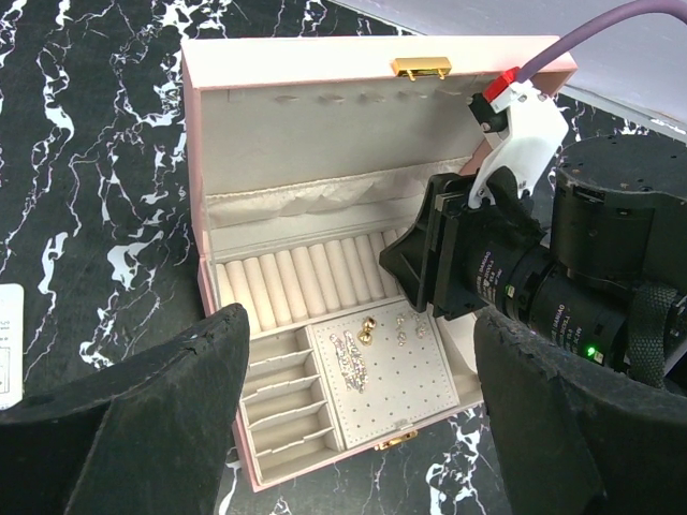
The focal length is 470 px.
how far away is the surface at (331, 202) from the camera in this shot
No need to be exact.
36 cm
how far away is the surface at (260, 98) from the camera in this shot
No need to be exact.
24 cm
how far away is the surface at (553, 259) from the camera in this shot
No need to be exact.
25 cm
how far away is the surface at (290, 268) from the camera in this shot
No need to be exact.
38 cm
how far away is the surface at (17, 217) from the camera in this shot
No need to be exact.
39 cm
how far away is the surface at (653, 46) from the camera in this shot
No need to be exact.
57 cm
